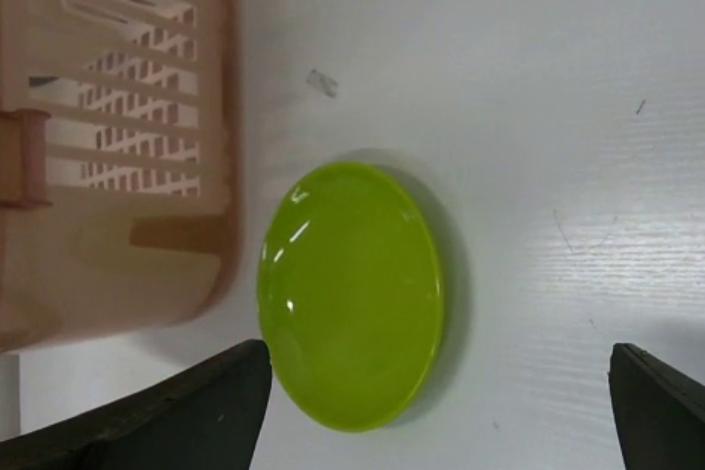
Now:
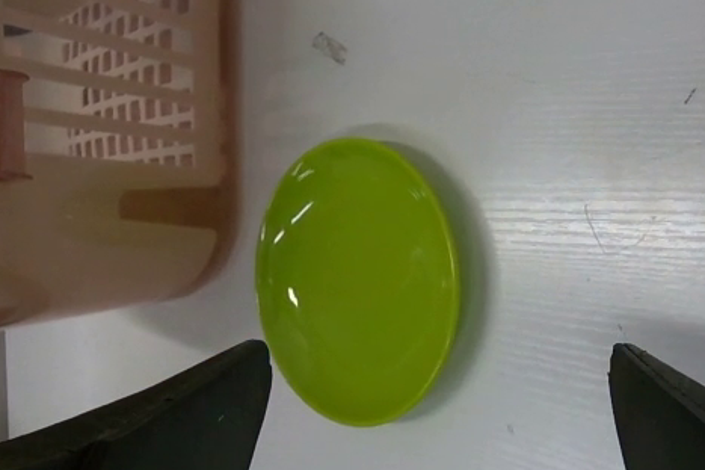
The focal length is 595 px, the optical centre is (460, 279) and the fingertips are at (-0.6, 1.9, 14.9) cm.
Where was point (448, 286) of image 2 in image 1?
[434, 295]
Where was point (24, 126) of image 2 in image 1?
[46, 159]
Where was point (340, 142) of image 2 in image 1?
[333, 167]
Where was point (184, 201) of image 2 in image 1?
[191, 230]
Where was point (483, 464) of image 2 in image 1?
[472, 462]
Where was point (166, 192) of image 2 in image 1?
[174, 221]
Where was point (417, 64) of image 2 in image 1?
[400, 93]
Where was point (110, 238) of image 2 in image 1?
[121, 263]
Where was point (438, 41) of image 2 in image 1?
[418, 72]
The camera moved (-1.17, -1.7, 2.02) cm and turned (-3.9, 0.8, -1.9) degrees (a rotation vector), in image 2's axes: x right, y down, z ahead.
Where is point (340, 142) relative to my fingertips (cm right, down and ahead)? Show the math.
Match in image 1: (333, 167)
Lens distortion: small
With the camera's turn undone = (333, 167) rotated by (3.9, -0.8, 1.9) degrees = (327, 120)
Disparity in y = 120 - 142 = -22 px
Pixels from centre = 120 - 279 = -159 px
Depth = (focal length · move down - pixels from centre · move ahead) / disparity = (595 · (-1.7) - (-159) · 2.02) / (-22) = (-1011.5 - (-321.18)) / (-22) = -690.32 / (-22) = 31.4 cm
Right of the camera = (x - centre x) · depth / focal length = (340 - 460) · 31.4 / 595 = -6.3 cm
Down from the camera = (y - centre y) · depth / focal length = (142 - 279) · 31.4 / 595 = -7.2 cm
From the fingertips = (right, down, depth) - fingertips = (-6.3, -7.2, 31.4) - (-0.6, 1.9, 14.9) = (-5.7, -9.1, 16.5) cm
Would the fingertips close on that exact spot? no
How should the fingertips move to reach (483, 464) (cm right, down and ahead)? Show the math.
Match in image 1: (472, 462)
Lens distortion: small
With the camera's turn undone = (472, 462) rotated by (3.9, -0.8, 1.9) degrees = (458, 419)
Disparity in y = 419 - 464 = -45 px
Pixels from centre = 419 - 279 = 140 px
Depth = (focal length · move down - pixels from centre · move ahead) / disparity = (595 · (-1.7) - 140 · 2.02) / (-45) = (-1011.5 - 282.8) / (-45) = -1294.3 / (-45) = 28.8 cm
Right of the camera = (x - centre x) · depth / focal length = (483 - 460) · 28.8 / 595 = 1.1 cm
Down from the camera = (y - centre y) · depth / focal length = (464 - 279) · 28.8 / 595 = 9.0 cm
From the fingertips = (right, down, depth) - fingertips = (1.1, 9.0, 28.8) - (-0.6, 1.9, 14.9) = (1.7, 7.1, 13.9) cm
Would the fingertips close on that exact spot? no
